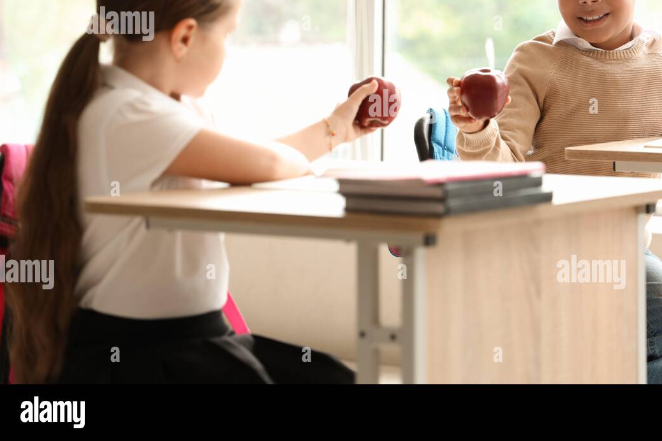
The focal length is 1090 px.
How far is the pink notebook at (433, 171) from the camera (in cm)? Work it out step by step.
Edges: (323, 172), (544, 171)
Physical size ≈ 32.1 cm
Size in the image = √((544 - 323)² + (172 - 171)²) = 221 px
Depth = focal length · physical size / size in the image = 1090 · 32.1 / 221 = 158.3 cm
